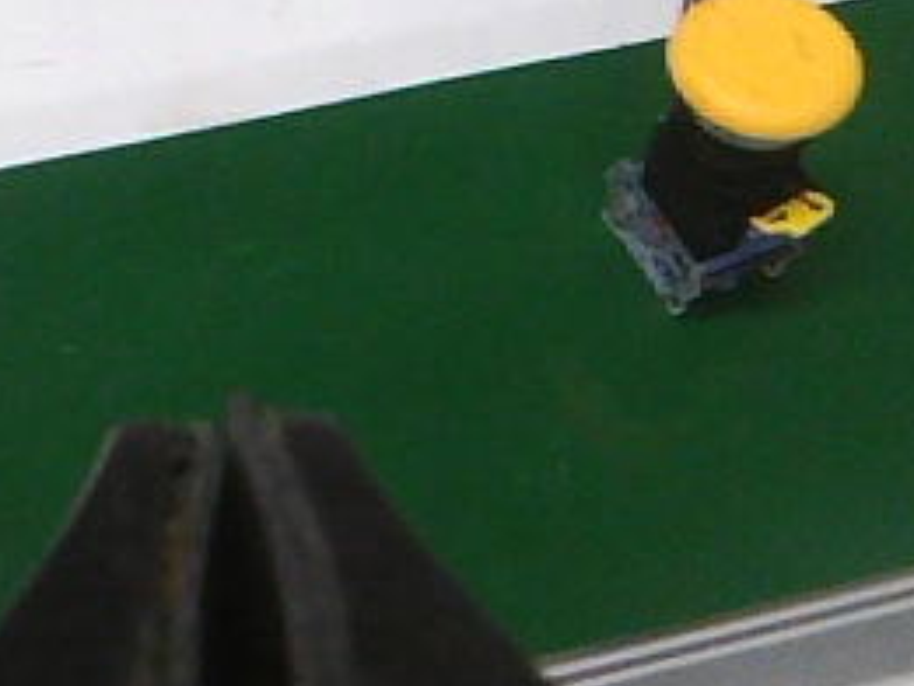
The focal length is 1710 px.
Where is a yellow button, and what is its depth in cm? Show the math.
Pixel: (765, 68)
Edge pixels: (670, 64), (863, 64)
Span in pixels = 863 - 670 = 193 px
Real span ≈ 3.7 cm
Distance = focal length × real span / span in pixels = 1710 × 3.7 / 193 = 32.8 cm
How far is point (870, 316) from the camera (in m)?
0.39
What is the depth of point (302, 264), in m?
0.40
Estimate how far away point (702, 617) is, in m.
0.35
